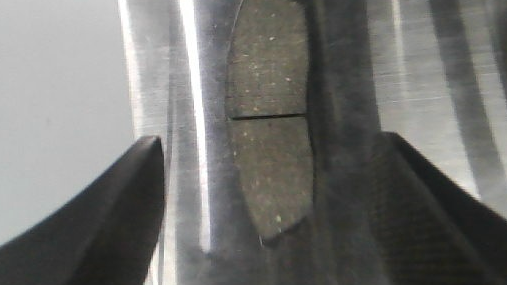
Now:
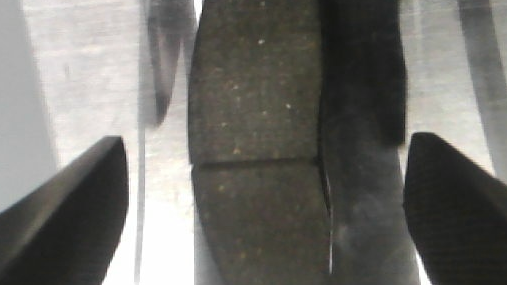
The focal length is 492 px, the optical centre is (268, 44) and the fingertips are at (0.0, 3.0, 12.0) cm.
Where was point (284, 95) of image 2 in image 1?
[285, 72]
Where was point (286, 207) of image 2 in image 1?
[286, 148]
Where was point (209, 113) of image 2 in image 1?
[239, 83]
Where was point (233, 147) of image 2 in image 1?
[253, 106]
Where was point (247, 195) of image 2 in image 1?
[261, 139]
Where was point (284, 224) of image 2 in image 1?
[285, 159]
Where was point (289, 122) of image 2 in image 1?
[288, 90]
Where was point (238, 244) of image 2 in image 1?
[255, 174]
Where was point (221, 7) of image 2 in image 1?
[248, 17]
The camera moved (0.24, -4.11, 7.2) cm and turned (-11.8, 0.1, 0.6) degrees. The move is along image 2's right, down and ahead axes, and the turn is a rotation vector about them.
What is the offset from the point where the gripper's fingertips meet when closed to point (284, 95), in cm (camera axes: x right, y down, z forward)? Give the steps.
Match in image 1: (285, 72)
Lens distortion: small
Corrected for the turn = (285, 72) rotated by (11.8, -0.1, -0.6) degrees = (284, -30)
Shift in y = -30 - 95 = -125 px
Pixels from centre = -30 - 44 = -74 px
Depth = (focal length * move down - pixels from centre * move ahead) / shift = (492 * (-4.11) - (-74) * 7.2) / (-125) = (-2022.12 - (-532.8)) / (-125) = -1489.32 / (-125) = 11.9 cm
Right of the camera = (x - centre x) * depth / focal length = (284 - 268) * 11.9 / 492 = 0.4 cm
Down from the camera = (y - centre y) * depth / focal length = (95 - 44) * 11.9 / 492 = 1.2 cm
Offset = (right, down, depth) - fingertips = (0.4, 1.2, 11.9) - (0.0, 3.0, 12.0) = (0.4, -1.8, -0.1) cm
Between the fingers? maybe
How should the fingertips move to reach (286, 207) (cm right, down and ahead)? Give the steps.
Match in image 1: (286, 148)
Lens distortion: small
Corrected for the turn = (286, 148) rotated by (11.8, -0.1, -0.6) degrees = (285, 45)
Shift in y = 45 - 207 = -162 px
Pixels from centre = 45 - 44 = 1 px
Depth = (focal length * move down - pixels from centre * move ahead) / shift = (492 * (-4.11) - 1 * 7.2) / (-162) = (-2022.12 - 7.2) / (-162) = -2029.32 / (-162) = 12.5 cm
Right of the camera = (x - centre x) * depth / focal length = (286 - 268) * 12.5 / 492 = 0.5 cm
Down from the camera = (y - centre y) * depth / focal length = (207 - 44) * 12.5 / 492 = 4.1 cm
Offset = (right, down, depth) - fingertips = (0.5, 4.1, 12.5) - (0.0, 3.0, 12.0) = (0.5, 1.1, 0.5) cm
Between the fingers? maybe
